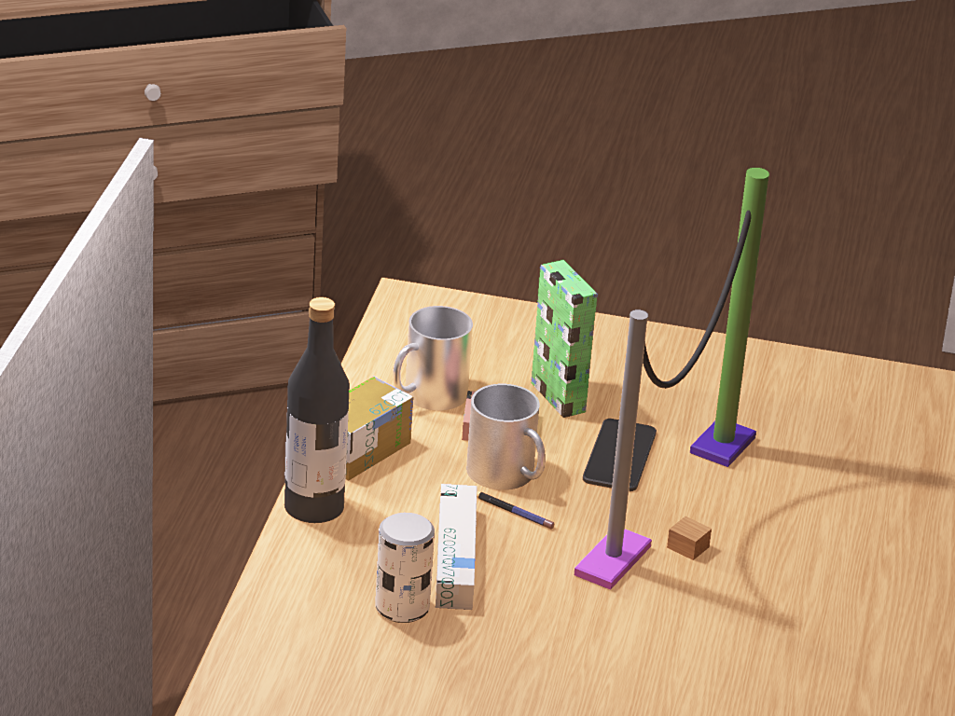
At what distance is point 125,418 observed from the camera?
4305 mm

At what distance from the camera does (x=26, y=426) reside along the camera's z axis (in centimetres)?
382.5

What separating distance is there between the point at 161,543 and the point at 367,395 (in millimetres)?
1409

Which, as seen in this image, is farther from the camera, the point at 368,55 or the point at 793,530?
the point at 368,55

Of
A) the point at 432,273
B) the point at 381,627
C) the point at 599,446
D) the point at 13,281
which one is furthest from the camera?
the point at 432,273

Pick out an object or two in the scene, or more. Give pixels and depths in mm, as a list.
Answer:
- pencil (515, 510): 3760 mm
- box (563, 338): 3906 mm

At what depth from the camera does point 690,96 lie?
669.1 centimetres

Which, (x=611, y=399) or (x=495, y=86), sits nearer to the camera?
(x=611, y=399)

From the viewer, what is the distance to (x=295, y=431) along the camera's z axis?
3.660m

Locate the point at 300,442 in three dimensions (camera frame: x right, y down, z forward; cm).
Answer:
(-21.8, 10.4, 366.3)

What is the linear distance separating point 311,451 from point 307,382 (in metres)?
0.096

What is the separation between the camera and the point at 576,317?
152.50 inches

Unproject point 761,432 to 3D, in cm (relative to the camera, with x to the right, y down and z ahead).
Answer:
(37.9, 9.9, 395.8)

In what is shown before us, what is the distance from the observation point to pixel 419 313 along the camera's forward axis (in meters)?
3.952

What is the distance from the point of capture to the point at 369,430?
3795 millimetres

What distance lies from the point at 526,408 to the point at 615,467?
9.94 inches

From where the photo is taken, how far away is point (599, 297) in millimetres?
5936

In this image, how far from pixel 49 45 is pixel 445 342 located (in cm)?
160.2
